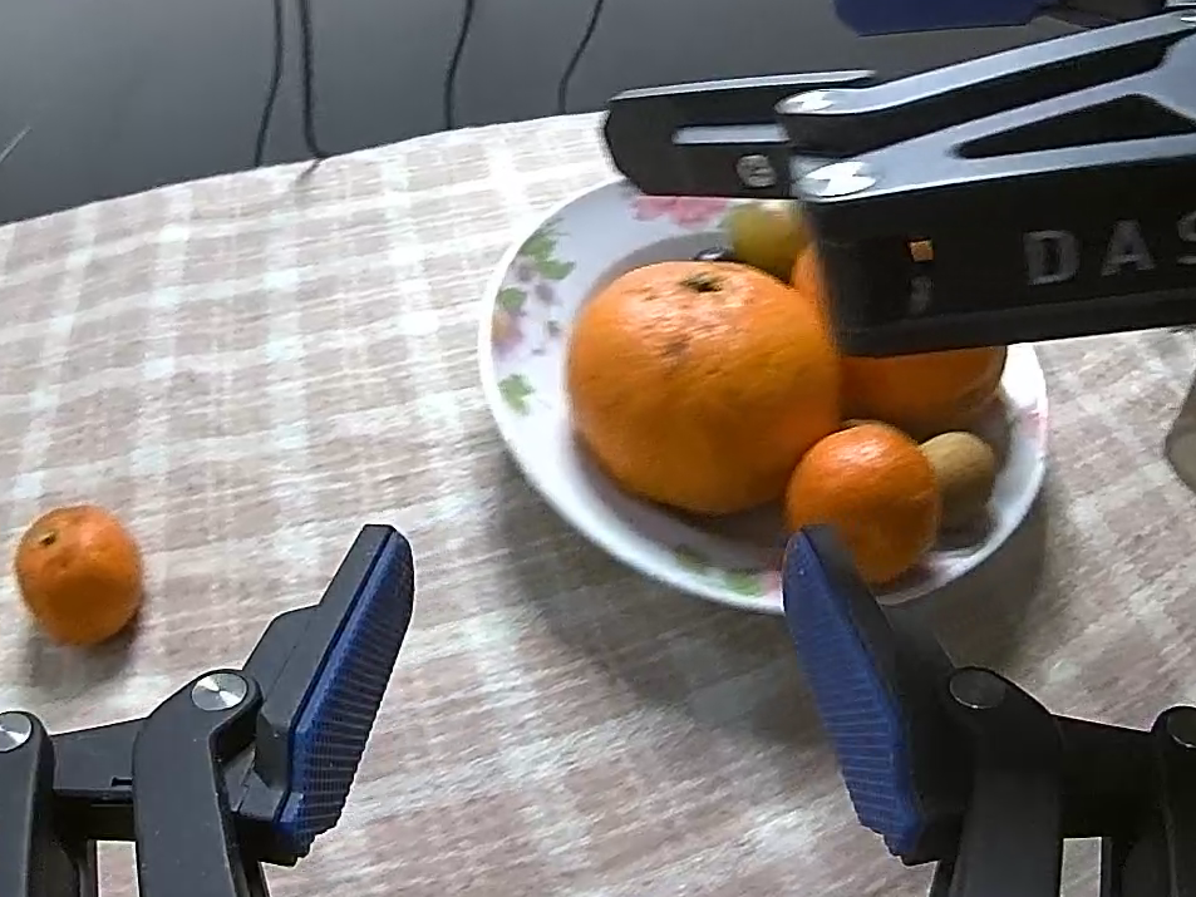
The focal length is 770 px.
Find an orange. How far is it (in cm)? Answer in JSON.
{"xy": [700, 375], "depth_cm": 17.7}
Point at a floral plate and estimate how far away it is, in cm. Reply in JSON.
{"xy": [610, 228], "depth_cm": 26.9}
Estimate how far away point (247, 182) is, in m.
0.321
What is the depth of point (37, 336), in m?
0.247
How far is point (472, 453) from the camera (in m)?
0.232
